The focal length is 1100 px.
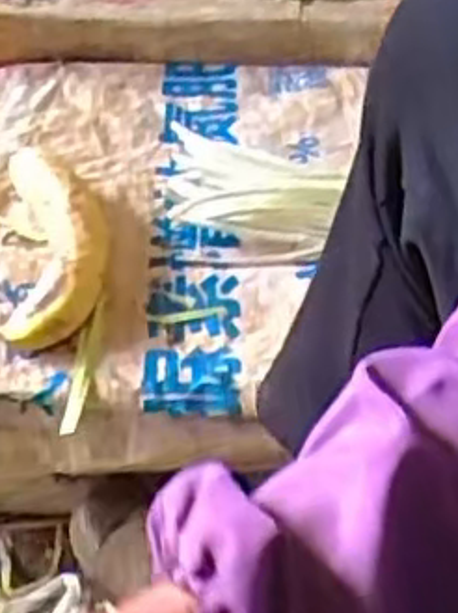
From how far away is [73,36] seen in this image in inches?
36.73

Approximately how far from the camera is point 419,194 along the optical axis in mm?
453

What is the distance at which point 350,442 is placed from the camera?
13.29 inches

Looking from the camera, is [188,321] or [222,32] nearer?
[188,321]

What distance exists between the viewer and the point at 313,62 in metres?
0.931

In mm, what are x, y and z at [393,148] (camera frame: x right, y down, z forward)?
(69, -66, 457)

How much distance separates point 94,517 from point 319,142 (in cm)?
33.2

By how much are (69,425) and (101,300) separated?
0.100 meters

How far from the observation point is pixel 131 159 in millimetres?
853

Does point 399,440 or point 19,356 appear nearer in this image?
point 399,440

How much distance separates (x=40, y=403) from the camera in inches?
27.61

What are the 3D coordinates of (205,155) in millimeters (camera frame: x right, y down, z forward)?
(-18, -115, 832)

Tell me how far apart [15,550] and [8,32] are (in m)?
0.430

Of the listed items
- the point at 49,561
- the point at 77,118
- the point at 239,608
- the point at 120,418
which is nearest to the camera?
the point at 239,608

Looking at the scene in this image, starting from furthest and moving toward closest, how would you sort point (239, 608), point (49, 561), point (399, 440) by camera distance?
1. point (49, 561)
2. point (399, 440)
3. point (239, 608)

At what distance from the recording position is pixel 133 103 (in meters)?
0.899

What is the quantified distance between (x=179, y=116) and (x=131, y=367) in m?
0.261

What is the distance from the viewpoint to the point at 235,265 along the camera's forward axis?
0.774 metres

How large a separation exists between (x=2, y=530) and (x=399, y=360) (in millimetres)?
495

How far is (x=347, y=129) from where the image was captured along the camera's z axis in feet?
2.864

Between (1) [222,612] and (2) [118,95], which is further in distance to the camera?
(2) [118,95]

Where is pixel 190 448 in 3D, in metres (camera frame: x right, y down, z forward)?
(-0.024, 0.087, 0.705)

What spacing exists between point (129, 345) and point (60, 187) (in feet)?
0.470
